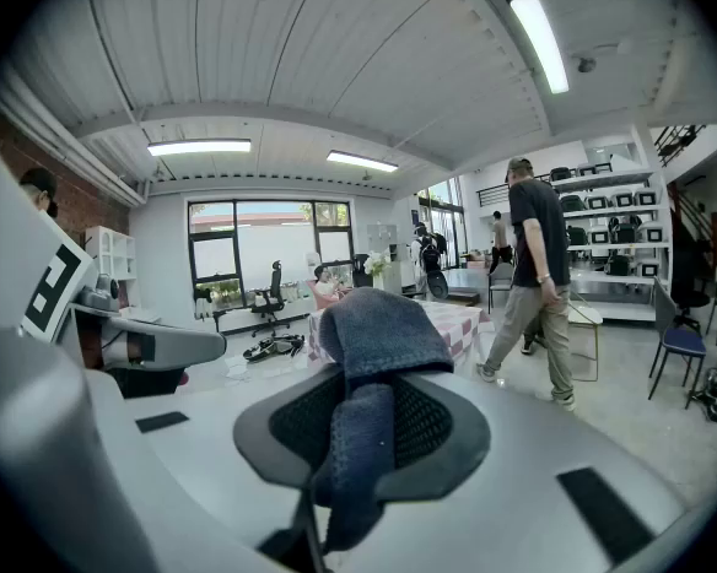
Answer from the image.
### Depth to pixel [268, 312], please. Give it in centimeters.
300.1 centimeters

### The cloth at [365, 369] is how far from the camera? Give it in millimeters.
82 millimeters

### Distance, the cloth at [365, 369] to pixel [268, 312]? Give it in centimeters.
332.3 centimeters

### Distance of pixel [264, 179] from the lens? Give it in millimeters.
3122 millimeters

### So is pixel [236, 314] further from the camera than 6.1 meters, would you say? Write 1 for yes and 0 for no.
0

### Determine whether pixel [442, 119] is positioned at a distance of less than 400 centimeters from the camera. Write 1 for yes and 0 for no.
1

